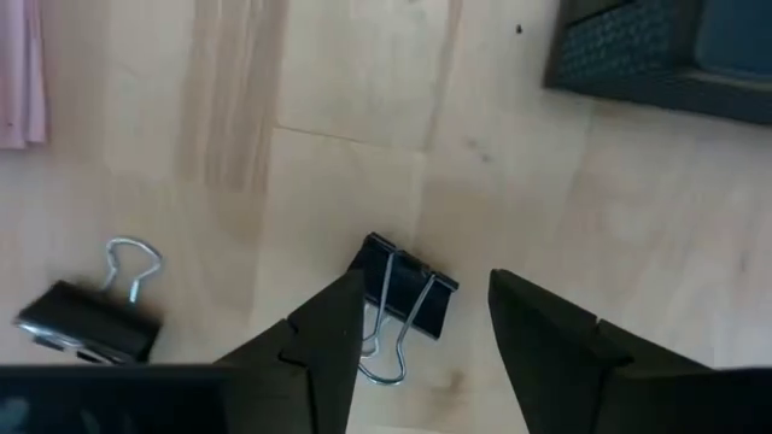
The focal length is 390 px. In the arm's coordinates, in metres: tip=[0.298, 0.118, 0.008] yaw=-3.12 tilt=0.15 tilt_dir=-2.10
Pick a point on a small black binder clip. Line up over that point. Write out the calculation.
Small black binder clip: pixel (404, 303)
Spot straight below the gripper: (418, 265)
Offset right in the picture ≈ -0.004 m
Offset up in the picture ≈ -0.013 m
Picture right, in the arm's axes = (cos(yaw), sin(yaw)) = (cos(-3.12), sin(-3.12)) = (-1.000, -0.022)
Picture up, in the arm's axes = (-sin(yaw), cos(yaw)) = (0.022, -1.000)
Move = offset right × picture right + offset up × picture up = -0.004 × (-1.000, -0.022) + (-0.013) × (0.022, -1.000) = (0.004, 0.013) m
New position = tip + move = (0.298, 0.118) + (0.004, 0.013) = (0.302, 0.131) m
Distance to move = √(0.004² + 0.013²) = 0.014 m
Lined up already (within 0.02 m)? 0.014 < 0.02, so yes
